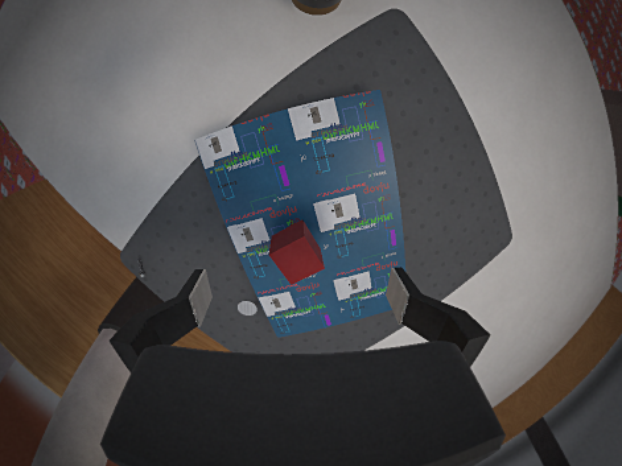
<question>Can you tell how much farther the camera is from the coin seen at [247, 308] than from the block seen at [296, 252]? In m, please.</question>
<answer>0.079 metres</answer>
<question>How far from the camera would you say the book seen at [320, 188] is? In m, please.</question>
<answer>0.198 metres</answer>
<question>Let me check the distance from the book seen at [320, 188] to the coin seen at [247, 308]. In m, please.</question>
<answer>0.156 metres</answer>
<question>If I'm looking through this camera, how far away is the surface at [65, 107]? In m, please.</question>
<answer>0.152 metres</answer>
<question>Is the surface at [213, 83] more in the foreground than the surface at [234, 332]?</question>
<answer>yes</answer>
